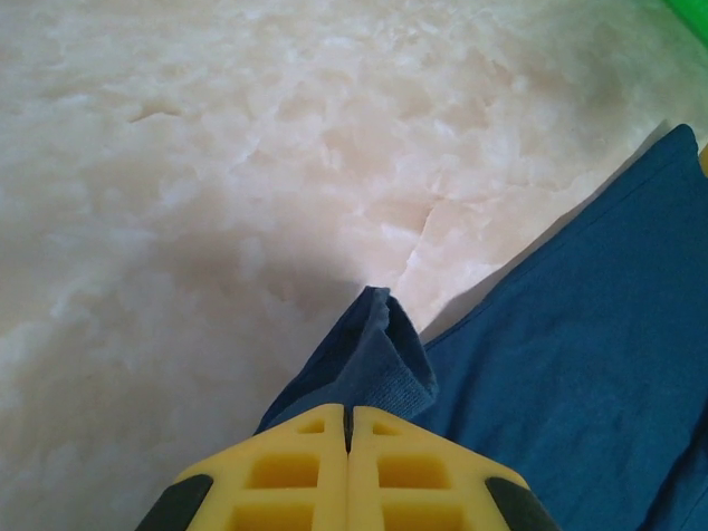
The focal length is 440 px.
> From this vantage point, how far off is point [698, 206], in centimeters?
33.6
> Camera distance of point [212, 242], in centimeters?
24.4
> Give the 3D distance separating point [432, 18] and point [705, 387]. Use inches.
12.6
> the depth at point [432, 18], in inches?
12.8
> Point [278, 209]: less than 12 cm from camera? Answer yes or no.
no
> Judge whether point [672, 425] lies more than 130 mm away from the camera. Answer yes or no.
yes
